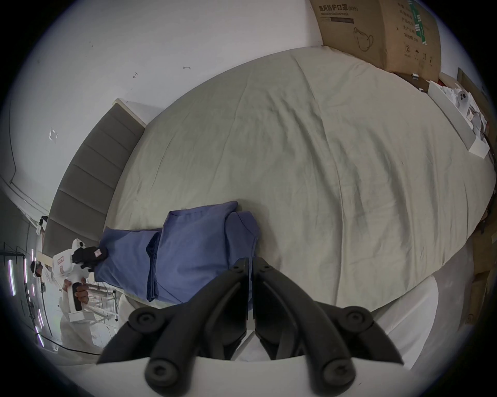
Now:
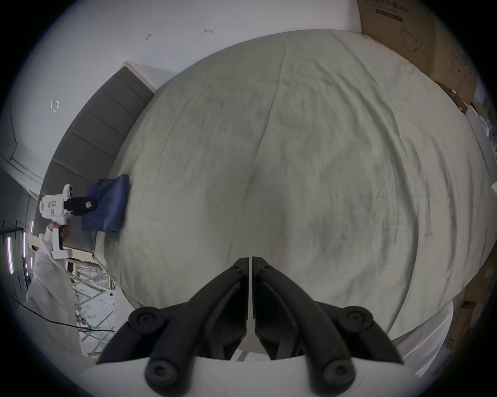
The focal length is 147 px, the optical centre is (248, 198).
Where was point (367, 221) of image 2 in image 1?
[288, 213]
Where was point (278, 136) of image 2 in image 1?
[228, 164]
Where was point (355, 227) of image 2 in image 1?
[278, 219]
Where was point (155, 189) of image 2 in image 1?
[150, 211]
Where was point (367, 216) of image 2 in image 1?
[288, 210]
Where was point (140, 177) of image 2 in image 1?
[138, 203]
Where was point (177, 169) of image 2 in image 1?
[165, 195]
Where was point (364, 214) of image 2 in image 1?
[286, 209]
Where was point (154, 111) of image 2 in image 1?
[146, 147]
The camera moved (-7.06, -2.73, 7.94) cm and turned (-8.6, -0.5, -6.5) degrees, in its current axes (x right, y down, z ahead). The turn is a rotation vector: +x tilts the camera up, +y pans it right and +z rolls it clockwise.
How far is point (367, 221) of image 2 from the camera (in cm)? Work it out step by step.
Match in image 1: (288, 213)
Lens distortion: too large to triangulate
Depth ≈ 12.3 cm
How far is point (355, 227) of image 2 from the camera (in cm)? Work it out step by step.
Match in image 1: (278, 219)
Lens distortion: too large to triangulate
Depth ≈ 12.7 cm
